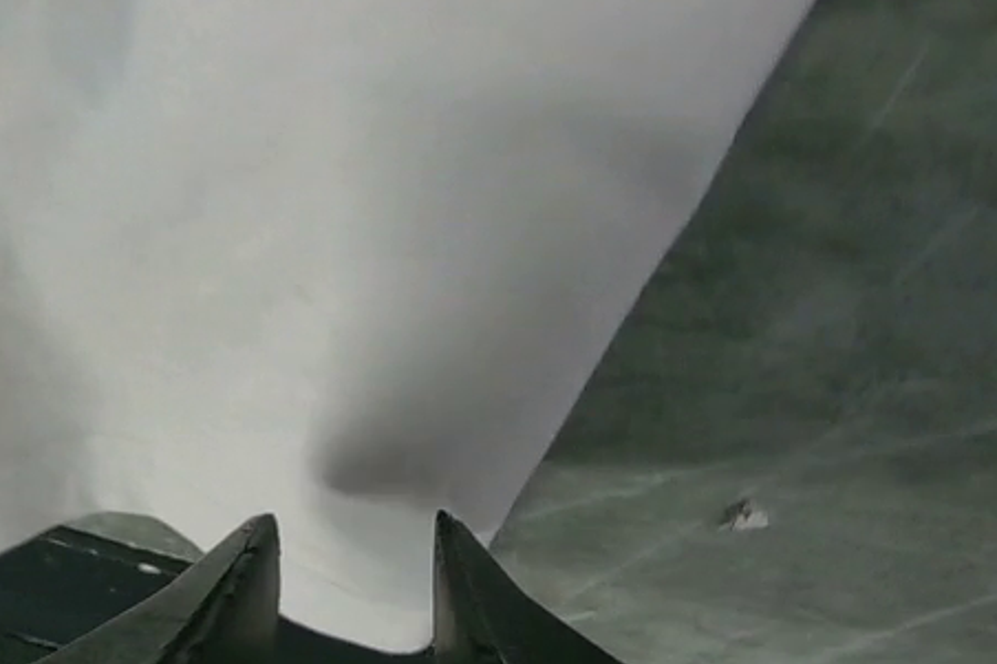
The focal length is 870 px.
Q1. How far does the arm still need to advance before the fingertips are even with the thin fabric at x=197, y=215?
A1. 2.8 centimeters

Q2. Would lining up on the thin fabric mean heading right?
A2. no

